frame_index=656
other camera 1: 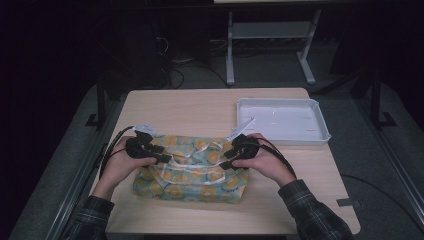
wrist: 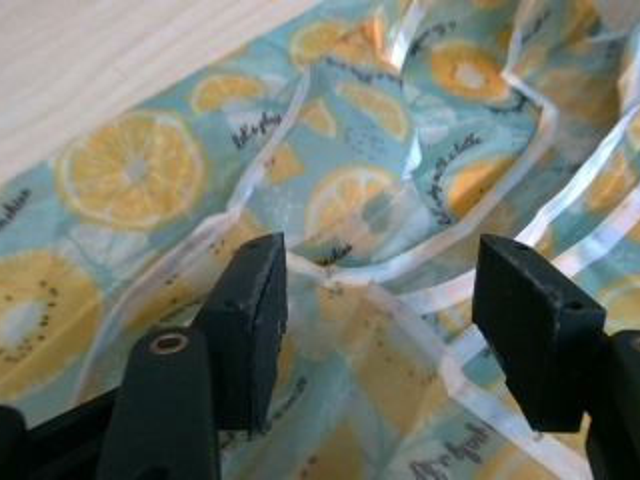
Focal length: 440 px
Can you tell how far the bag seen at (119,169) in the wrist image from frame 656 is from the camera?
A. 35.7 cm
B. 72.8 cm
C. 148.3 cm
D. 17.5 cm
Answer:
D
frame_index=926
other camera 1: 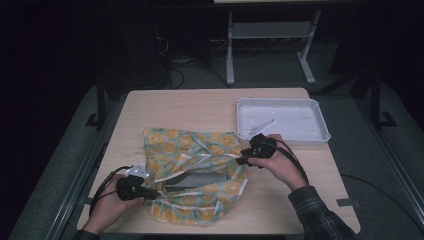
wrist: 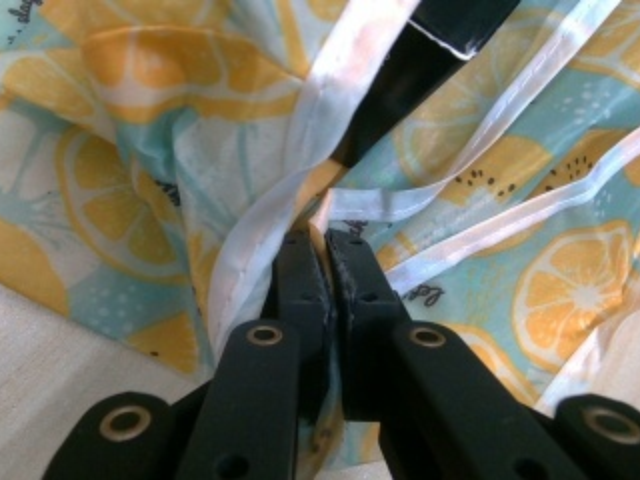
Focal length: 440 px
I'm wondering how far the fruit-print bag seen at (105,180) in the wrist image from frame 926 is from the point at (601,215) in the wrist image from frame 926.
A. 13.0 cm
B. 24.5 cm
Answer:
A
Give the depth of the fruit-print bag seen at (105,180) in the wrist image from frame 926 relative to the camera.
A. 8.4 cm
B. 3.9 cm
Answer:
A
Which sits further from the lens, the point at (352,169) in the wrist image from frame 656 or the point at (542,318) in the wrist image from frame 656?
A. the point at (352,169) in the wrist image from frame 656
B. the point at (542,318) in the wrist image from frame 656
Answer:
A
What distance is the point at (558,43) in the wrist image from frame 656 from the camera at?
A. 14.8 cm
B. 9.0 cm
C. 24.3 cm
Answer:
C
